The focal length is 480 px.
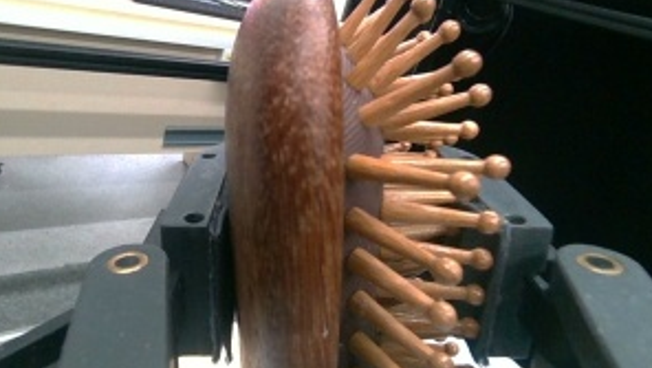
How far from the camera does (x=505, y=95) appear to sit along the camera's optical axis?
4.514ft

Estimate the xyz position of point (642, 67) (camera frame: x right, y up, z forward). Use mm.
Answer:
(688, 257, 1087)

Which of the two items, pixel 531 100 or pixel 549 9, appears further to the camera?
pixel 531 100

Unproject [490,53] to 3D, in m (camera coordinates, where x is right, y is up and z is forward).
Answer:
(0.470, 0.376, 1.400)

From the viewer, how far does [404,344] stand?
8.6 centimetres

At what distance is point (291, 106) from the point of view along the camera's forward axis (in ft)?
0.22

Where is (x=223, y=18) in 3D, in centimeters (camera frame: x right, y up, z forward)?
(-31.7, 51.0, 142.7)

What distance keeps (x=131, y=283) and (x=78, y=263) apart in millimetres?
1490

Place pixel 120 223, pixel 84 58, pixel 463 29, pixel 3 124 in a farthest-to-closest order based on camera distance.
1. pixel 120 223
2. pixel 463 29
3. pixel 3 124
4. pixel 84 58

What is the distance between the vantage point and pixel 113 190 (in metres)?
1.74

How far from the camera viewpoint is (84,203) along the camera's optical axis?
5.308ft

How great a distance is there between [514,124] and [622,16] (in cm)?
38.3

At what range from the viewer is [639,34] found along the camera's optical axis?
103.6cm

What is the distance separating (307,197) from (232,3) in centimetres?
169.7

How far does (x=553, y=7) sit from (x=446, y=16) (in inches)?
10.58

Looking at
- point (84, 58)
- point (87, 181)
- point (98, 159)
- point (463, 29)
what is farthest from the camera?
point (98, 159)

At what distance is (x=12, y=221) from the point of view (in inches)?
56.04

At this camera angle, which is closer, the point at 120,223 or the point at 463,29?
the point at 463,29

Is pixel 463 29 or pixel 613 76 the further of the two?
pixel 463 29

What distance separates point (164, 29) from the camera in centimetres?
120.0

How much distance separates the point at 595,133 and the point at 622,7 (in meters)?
0.29

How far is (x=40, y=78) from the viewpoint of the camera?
1.12m
